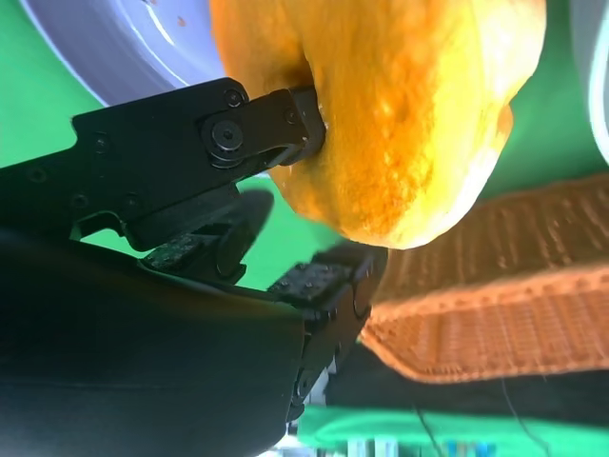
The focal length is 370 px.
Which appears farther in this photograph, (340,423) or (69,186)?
(340,423)

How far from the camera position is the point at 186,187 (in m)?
0.074

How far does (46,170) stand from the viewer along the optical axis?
62mm

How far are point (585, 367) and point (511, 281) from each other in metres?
0.193

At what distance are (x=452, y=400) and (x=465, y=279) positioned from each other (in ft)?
2.019

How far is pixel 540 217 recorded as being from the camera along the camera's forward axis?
0.238m

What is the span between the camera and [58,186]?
0.063 meters

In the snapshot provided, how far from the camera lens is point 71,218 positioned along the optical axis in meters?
0.064

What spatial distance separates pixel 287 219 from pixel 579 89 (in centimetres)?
20.6

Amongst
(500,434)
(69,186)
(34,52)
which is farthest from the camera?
(500,434)

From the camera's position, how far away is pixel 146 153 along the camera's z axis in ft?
0.230

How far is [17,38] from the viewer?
18.6cm

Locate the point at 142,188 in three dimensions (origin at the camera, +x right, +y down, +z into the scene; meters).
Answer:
(-0.032, -0.007, 0.070)

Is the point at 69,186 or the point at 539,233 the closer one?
the point at 69,186

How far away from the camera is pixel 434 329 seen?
365 millimetres

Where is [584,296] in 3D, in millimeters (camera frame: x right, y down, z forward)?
(246, 62, 327)

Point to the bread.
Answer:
(400, 114)

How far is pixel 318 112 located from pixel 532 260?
0.176 m
